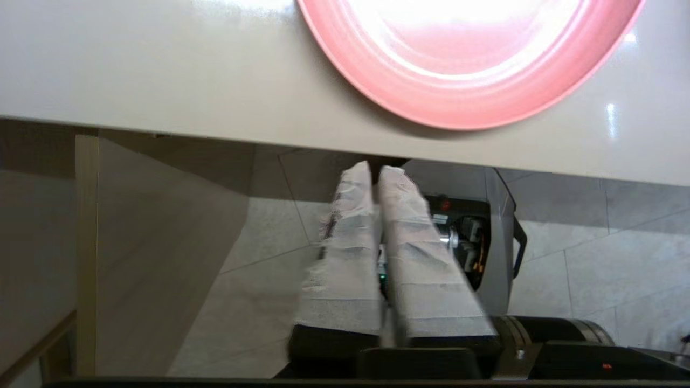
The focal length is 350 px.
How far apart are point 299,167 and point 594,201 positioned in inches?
40.99

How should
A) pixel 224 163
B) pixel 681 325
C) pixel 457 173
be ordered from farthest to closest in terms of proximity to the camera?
pixel 681 325
pixel 457 173
pixel 224 163

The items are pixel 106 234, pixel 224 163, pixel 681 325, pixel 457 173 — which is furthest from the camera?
pixel 681 325

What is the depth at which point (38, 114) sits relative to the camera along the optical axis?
198mm

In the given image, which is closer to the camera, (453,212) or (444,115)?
(444,115)

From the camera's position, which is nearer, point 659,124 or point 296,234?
point 659,124

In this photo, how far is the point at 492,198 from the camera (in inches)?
37.39

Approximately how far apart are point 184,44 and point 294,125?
0.246 ft

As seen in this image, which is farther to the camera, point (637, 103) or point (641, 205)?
point (641, 205)

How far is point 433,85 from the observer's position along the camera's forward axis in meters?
0.208

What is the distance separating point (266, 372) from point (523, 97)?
1.384 m

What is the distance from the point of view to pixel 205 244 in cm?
60.1

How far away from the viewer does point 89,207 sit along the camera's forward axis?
9.79 inches

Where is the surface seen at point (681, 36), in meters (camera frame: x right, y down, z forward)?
(0.212, -0.104, 0.217)

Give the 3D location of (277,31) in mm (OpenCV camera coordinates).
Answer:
(-38, -95, 196)

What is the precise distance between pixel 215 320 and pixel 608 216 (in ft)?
4.822

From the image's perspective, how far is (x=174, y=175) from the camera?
38.5 cm

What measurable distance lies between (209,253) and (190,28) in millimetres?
523

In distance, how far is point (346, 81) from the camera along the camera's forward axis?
0.207 m

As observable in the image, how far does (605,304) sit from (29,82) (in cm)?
176.8

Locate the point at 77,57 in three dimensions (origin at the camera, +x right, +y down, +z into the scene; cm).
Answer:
(-14.9, -7.9, 19.1)

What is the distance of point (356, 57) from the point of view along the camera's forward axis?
0.197 m

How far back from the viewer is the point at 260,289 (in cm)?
122.6
